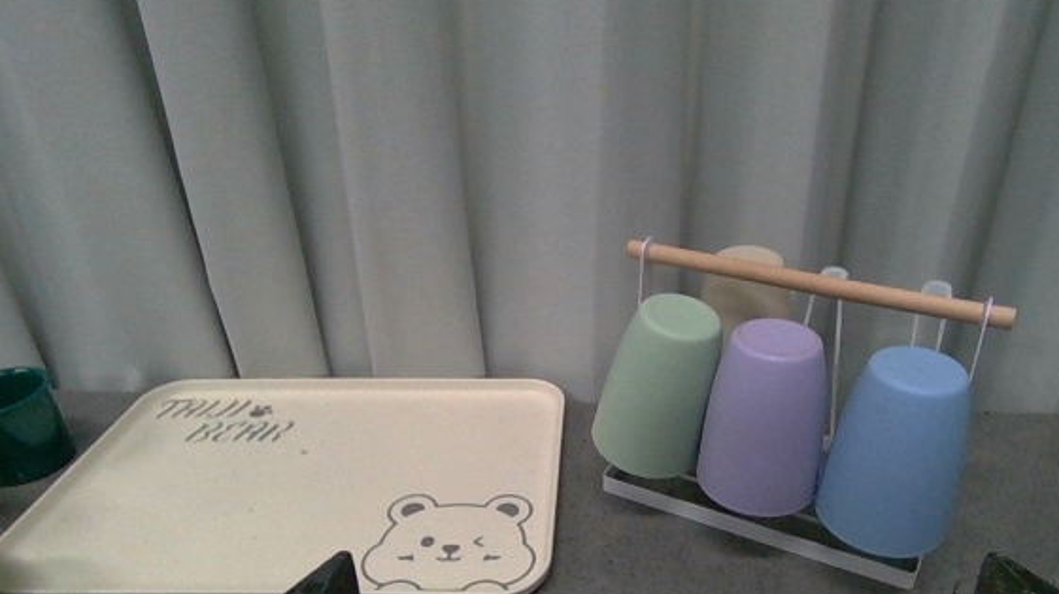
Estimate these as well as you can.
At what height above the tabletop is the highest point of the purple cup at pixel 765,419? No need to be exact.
around 16cm
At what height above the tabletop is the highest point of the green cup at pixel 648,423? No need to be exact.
around 16cm
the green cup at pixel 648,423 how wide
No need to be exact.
around 7cm
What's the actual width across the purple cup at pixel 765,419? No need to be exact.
around 7cm
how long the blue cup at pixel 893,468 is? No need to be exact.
around 12cm
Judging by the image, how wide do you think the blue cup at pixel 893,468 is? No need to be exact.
around 7cm
